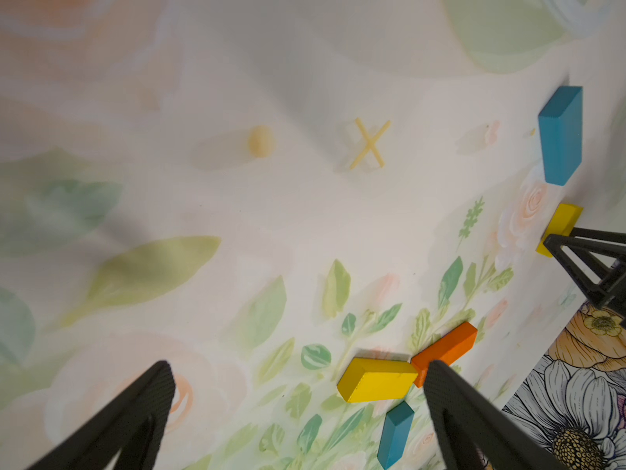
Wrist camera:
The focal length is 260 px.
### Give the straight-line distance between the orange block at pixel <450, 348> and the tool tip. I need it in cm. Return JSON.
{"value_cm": 24.5}

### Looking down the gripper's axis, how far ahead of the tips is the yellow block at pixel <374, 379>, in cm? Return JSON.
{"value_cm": 7.8}

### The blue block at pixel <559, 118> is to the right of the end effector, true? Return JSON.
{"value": true}

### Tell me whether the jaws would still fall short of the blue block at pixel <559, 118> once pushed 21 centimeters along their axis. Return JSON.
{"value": false}

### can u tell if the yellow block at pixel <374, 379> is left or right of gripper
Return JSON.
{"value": "right"}

